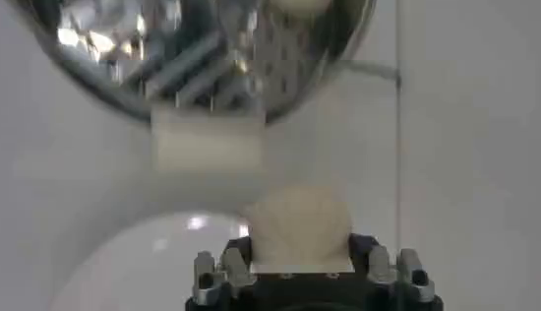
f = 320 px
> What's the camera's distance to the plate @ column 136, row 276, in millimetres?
About 389mm.
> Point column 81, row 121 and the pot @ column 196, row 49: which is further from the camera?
Point column 81, row 121.
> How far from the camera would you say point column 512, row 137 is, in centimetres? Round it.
About 34cm.
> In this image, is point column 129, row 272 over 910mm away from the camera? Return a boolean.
False
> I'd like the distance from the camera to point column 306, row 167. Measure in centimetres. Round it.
About 48cm.
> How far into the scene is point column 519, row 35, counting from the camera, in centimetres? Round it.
About 34cm.
